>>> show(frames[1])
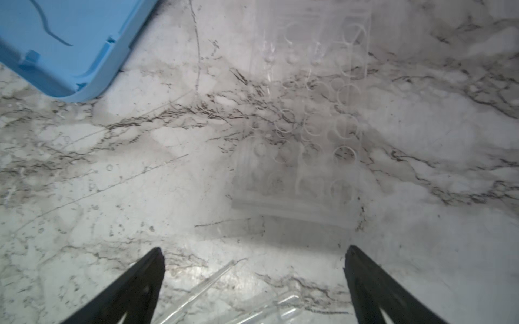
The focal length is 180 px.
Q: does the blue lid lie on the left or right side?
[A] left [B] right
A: A
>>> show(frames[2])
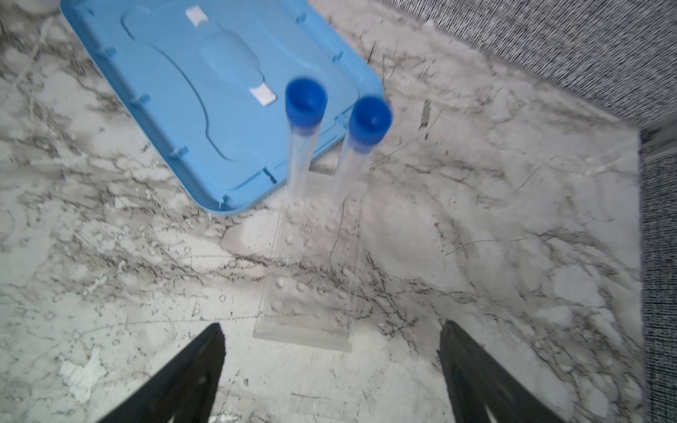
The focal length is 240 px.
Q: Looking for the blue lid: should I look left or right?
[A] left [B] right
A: A
